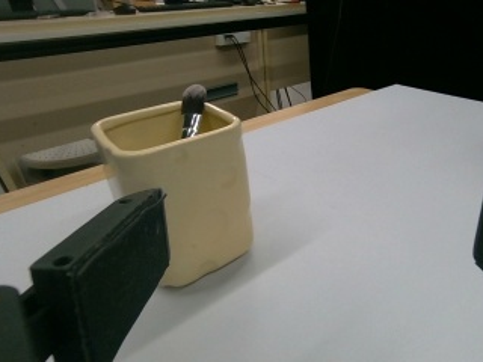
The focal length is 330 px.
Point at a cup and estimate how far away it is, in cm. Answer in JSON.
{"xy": [195, 166], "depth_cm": 19.5}
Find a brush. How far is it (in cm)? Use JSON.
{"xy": [195, 94], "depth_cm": 24.1}
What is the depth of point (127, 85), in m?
1.34
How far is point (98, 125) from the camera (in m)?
0.21
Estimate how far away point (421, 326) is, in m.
0.20
